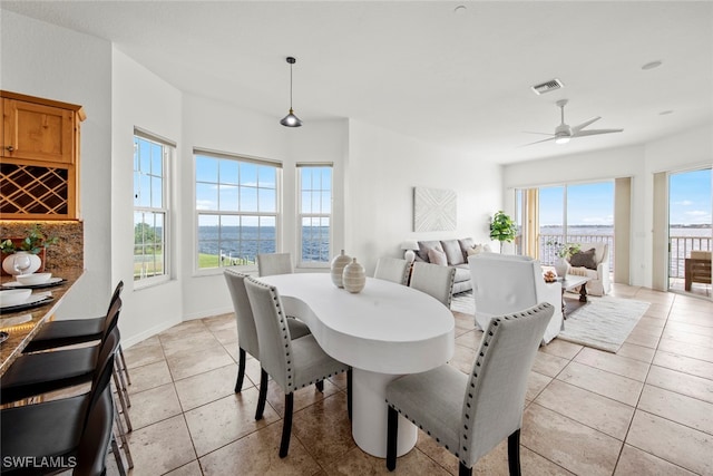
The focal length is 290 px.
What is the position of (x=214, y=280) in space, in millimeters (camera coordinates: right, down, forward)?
(-1953, 582, 4031)

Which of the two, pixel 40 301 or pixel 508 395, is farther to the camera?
pixel 40 301

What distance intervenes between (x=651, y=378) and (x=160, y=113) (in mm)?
5456

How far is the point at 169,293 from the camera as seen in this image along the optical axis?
3566mm

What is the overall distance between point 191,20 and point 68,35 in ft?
3.88

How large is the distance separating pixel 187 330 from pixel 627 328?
17.3 feet

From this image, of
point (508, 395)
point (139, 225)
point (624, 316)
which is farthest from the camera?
point (624, 316)

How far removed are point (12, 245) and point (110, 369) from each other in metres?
2.31

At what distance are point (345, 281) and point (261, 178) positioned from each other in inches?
116

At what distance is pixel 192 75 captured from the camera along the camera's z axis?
128 inches

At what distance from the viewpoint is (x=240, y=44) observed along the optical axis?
2650mm

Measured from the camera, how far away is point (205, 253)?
13.2 feet

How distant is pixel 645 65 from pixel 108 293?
5.69 m

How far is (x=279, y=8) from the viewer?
7.21 feet

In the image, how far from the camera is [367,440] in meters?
1.63

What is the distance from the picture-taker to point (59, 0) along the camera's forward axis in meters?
2.18

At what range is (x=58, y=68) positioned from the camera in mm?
2523

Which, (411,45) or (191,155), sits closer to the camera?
(411,45)

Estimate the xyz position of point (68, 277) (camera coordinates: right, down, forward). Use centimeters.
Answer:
(-216, 29, 220)

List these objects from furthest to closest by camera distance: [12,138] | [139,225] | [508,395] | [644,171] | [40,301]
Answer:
1. [644,171]
2. [139,225]
3. [12,138]
4. [40,301]
5. [508,395]

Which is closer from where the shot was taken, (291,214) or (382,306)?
(382,306)

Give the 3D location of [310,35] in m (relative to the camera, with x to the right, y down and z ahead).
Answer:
(-0.39, -1.73, 2.50)

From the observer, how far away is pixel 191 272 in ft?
12.6
